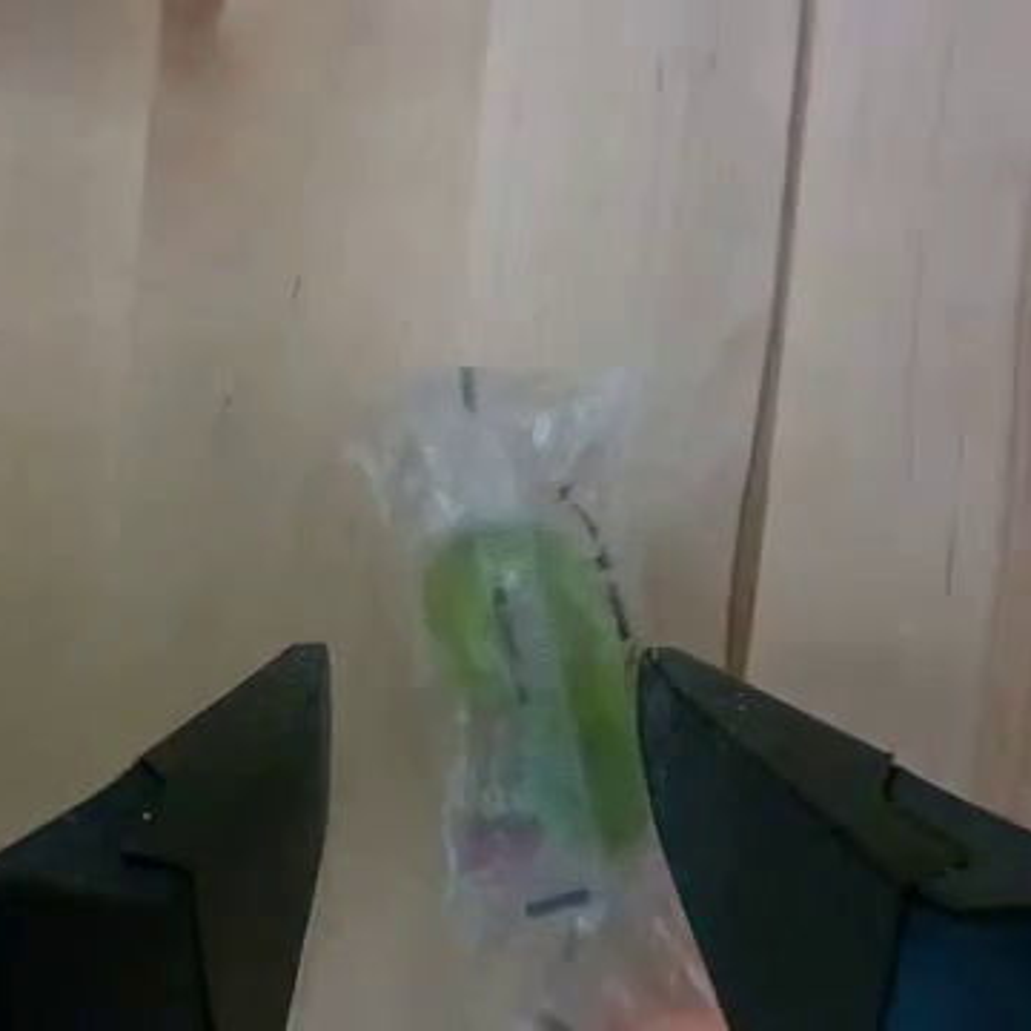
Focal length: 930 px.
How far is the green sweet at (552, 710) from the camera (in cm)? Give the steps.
Actual size ≈ 4.7 cm
Edges: (488, 526), (603, 853)
Size in the image = √((603 − 488)² + (853 − 526)²) = 347 px
Distance = focal length × actual size ÷ size in the image = 930 × 4.7 ÷ 347 = 12.6 cm
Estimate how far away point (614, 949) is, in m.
0.125
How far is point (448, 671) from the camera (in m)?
0.124
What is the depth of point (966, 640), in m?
0.125
